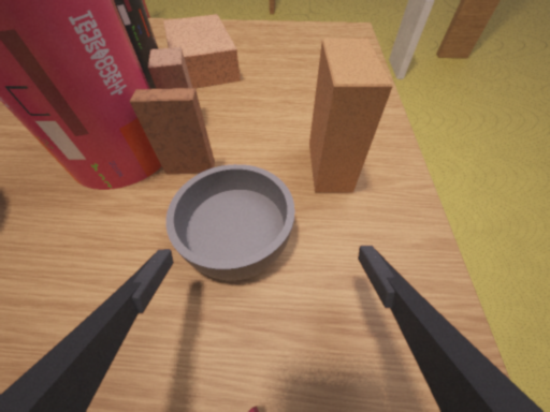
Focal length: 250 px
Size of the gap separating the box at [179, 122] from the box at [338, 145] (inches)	3 in
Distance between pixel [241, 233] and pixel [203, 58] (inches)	8 in
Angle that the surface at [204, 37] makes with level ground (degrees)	0°
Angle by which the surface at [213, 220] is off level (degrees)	0°
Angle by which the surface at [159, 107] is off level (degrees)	90°
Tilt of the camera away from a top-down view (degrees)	37°
